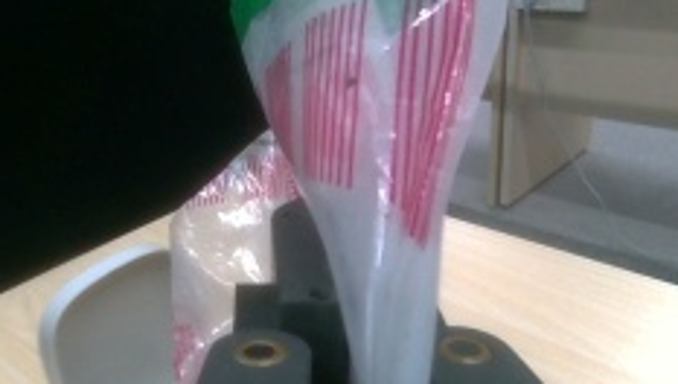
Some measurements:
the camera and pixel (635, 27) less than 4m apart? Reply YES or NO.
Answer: YES
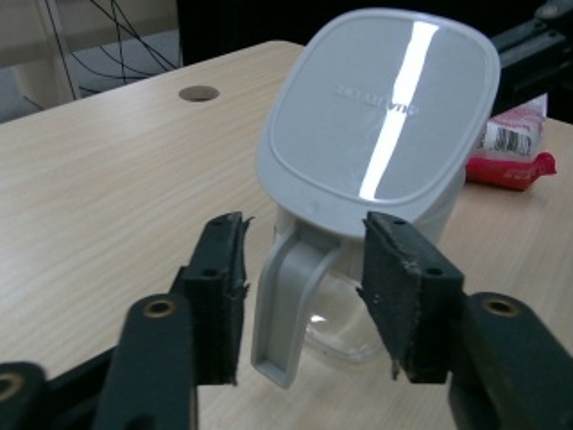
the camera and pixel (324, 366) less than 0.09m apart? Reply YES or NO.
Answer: NO
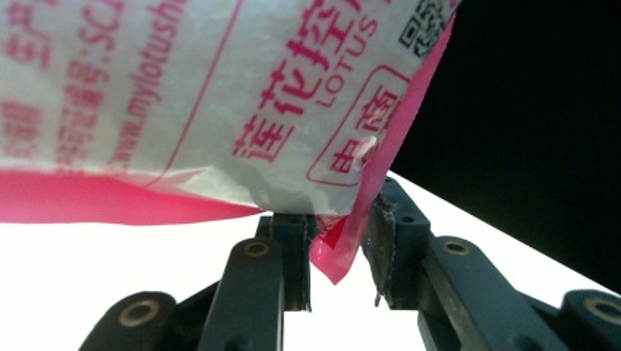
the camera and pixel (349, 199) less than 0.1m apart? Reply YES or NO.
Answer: YES
